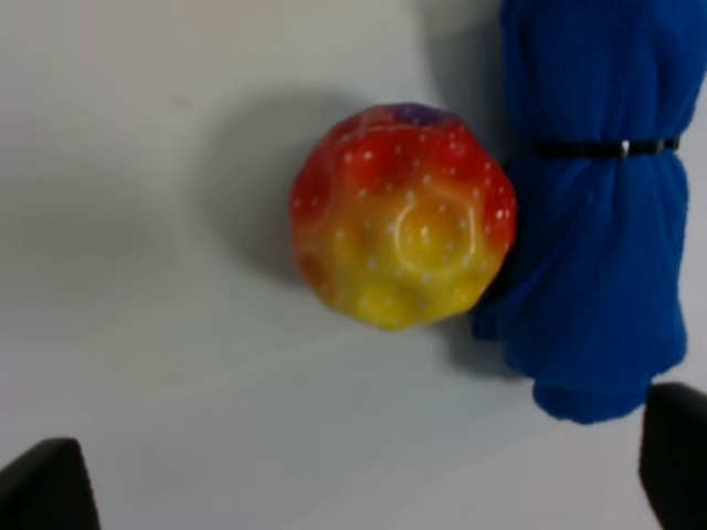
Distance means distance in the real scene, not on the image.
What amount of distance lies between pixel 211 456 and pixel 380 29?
0.161 meters

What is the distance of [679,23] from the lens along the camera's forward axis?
18.6cm

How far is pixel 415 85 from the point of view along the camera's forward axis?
0.771ft

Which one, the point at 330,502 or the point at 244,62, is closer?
the point at 244,62

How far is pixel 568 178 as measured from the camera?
20.7 centimetres

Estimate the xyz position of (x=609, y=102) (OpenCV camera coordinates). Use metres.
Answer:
(0.075, -0.046, 0.198)

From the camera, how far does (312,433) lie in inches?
9.82

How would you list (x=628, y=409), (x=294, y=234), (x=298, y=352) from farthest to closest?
(x=298, y=352) → (x=628, y=409) → (x=294, y=234)

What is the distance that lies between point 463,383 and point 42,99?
0.580 ft

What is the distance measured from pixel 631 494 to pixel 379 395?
121mm

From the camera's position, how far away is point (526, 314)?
8.45 inches

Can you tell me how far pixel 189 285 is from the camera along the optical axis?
0.231 meters

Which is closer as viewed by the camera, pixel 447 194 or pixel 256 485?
pixel 447 194

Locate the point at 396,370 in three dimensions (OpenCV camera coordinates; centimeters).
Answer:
(1.6, 4.1, 25.2)

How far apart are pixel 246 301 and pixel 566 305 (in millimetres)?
107

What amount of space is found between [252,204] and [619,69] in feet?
0.400

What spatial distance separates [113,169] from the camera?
22.0 centimetres

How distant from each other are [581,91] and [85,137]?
0.154 meters

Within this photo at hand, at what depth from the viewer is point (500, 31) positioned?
0.237 metres

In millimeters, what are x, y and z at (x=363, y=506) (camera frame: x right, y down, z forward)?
(5, 94, 259)

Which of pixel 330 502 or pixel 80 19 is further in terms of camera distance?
pixel 330 502

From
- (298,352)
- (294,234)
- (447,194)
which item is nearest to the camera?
(447,194)

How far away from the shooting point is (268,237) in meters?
0.234
